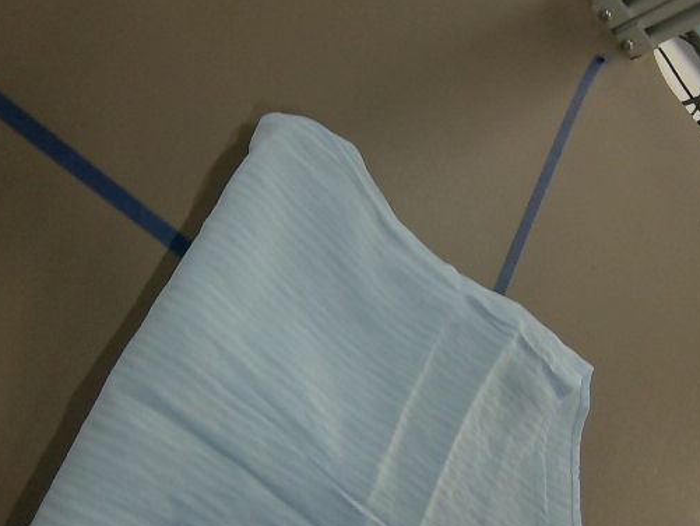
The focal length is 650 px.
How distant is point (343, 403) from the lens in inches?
13.88

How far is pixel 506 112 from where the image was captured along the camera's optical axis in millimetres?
473

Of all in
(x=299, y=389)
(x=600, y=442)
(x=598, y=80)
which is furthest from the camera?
(x=598, y=80)

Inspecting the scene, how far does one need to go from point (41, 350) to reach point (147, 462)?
69mm

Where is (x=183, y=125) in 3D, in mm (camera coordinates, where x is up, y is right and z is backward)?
(70, -85, -331)

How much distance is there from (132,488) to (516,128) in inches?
13.82

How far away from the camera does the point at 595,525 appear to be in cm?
45.7

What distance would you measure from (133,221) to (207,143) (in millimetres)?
59

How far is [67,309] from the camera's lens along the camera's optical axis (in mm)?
284

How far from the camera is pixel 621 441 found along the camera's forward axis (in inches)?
19.25

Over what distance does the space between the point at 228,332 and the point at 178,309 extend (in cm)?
2.7

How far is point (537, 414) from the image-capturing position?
44.1 cm

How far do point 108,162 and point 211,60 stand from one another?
83mm

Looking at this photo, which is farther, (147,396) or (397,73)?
(397,73)

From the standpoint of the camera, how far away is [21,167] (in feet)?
0.93

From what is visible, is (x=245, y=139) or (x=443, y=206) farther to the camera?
(x=443, y=206)

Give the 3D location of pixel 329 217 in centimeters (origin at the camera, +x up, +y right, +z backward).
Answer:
(2.6, -1.2, -37.1)

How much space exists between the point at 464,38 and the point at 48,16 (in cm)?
27.4

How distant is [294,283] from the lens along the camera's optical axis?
35.0cm

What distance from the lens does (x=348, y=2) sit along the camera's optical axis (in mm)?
406

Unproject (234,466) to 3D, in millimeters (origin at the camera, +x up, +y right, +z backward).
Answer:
(-100, -57, -313)

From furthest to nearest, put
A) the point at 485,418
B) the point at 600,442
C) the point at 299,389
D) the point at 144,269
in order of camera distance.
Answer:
the point at 600,442
the point at 485,418
the point at 299,389
the point at 144,269

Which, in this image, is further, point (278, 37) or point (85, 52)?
point (278, 37)
